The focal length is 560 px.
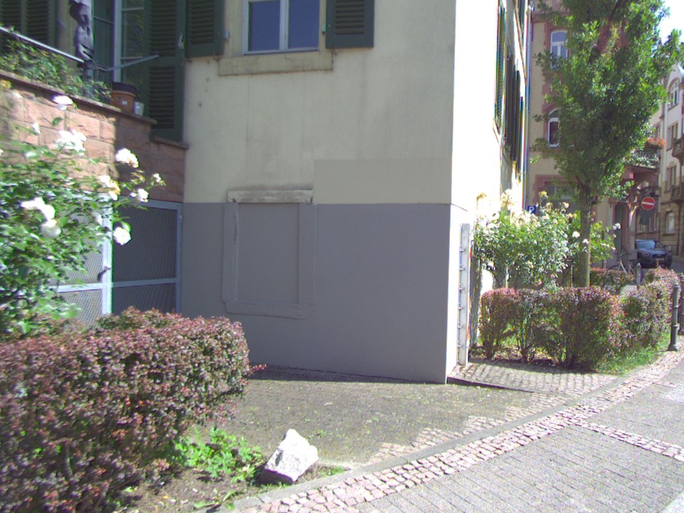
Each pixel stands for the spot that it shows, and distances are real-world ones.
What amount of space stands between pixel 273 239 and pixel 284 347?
1101 mm

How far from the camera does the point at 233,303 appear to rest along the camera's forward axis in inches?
247

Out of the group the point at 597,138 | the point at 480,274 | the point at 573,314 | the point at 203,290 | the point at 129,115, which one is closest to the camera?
the point at 129,115

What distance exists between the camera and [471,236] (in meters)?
6.24

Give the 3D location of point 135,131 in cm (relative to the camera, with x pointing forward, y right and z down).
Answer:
(578, -200, -118)

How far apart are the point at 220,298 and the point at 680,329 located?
288 inches

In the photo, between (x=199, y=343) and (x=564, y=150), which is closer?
(x=199, y=343)

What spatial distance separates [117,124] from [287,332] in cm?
254

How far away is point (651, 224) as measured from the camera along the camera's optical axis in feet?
159

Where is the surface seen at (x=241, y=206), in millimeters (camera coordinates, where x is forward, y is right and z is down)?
(6249, -1067, -514)

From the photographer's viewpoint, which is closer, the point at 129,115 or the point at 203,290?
the point at 129,115

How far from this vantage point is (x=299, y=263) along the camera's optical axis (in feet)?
19.7

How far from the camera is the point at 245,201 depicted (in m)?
6.25

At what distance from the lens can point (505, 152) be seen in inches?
406

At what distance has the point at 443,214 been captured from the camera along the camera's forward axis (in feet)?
18.0

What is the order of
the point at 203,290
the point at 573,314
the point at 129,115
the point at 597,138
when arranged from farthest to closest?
the point at 597,138 > the point at 203,290 > the point at 573,314 > the point at 129,115

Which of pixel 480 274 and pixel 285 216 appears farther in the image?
pixel 480 274

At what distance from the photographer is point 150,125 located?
5.93 m

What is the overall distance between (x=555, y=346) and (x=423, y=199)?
2262mm

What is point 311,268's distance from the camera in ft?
19.5

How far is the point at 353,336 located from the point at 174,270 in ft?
7.10

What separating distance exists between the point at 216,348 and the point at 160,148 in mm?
2121

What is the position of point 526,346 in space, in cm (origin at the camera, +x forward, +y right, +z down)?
(643, 216, 102)
